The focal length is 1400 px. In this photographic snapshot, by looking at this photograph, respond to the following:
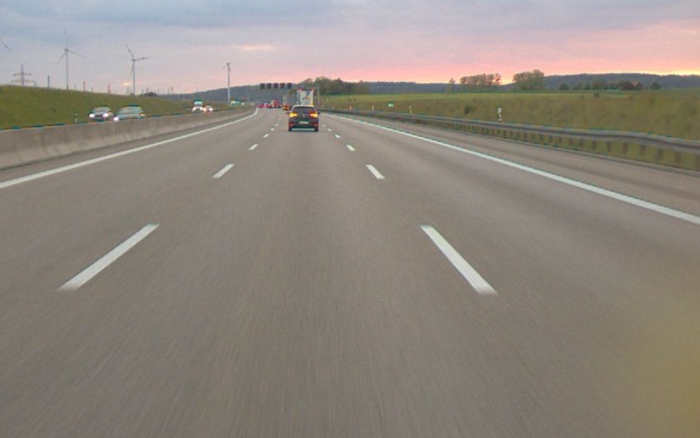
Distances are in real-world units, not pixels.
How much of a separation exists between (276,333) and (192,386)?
6.07 feet

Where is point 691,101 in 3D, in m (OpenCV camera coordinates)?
(11.10, -3.65, 45.47)

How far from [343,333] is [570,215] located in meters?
11.1

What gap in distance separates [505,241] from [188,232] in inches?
154

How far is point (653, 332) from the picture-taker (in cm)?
987

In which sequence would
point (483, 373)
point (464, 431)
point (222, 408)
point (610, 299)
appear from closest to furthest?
1. point (464, 431)
2. point (222, 408)
3. point (483, 373)
4. point (610, 299)

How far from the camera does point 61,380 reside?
316 inches

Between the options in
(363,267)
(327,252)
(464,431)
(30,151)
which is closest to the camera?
(464,431)

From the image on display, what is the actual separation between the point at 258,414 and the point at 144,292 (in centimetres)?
478

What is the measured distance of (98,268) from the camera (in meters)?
13.4

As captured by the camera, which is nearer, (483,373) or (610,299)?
(483,373)

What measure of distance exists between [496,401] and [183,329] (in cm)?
305

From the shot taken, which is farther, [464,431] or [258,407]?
[258,407]

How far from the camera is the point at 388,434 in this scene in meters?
6.83

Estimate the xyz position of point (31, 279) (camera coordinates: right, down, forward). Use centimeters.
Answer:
(-283, 51, 1259)

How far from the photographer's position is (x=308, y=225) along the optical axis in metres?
18.4

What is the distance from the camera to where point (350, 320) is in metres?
10.4

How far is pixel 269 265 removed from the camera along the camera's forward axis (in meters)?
13.8

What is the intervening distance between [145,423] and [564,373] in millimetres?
2610

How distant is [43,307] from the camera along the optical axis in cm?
1081

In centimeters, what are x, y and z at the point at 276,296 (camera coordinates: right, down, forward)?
(-60, 60, 1156)

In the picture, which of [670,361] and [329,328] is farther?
[329,328]

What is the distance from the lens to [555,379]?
321 inches
